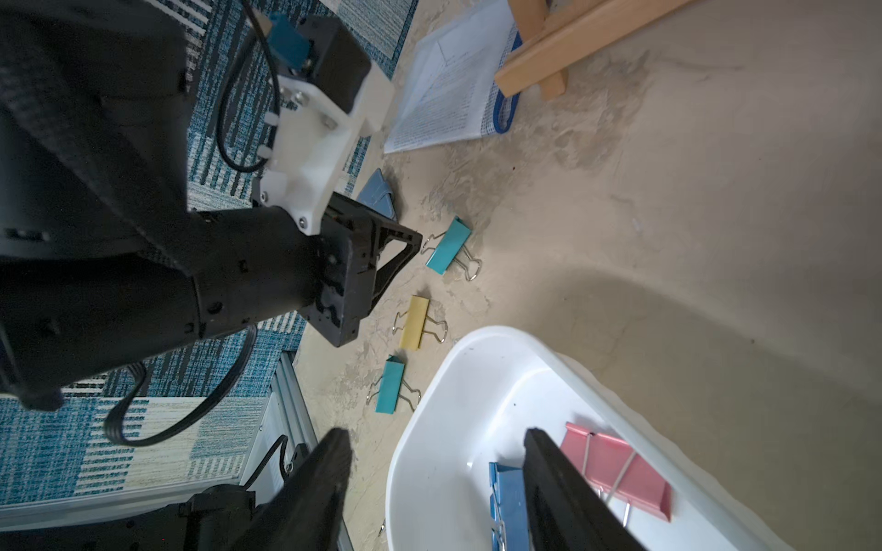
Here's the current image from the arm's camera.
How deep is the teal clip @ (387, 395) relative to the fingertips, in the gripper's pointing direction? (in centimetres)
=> Around 17.2 centimetres
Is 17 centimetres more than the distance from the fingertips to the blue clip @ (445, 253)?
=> No
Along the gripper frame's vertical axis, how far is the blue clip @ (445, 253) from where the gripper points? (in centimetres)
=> Down 3.1 centimetres
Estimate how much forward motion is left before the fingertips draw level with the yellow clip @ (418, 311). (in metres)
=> Around 0.204 metres
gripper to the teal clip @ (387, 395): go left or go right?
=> Left
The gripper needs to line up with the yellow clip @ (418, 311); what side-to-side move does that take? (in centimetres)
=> Left 1.9 centimetres
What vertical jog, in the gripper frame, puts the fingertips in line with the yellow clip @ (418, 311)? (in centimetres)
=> Down 8.6 centimetres
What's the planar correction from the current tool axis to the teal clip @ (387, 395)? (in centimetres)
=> Left 5.1 centimetres, down 16.2 centimetres
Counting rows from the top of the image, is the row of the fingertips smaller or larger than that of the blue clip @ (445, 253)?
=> Larger
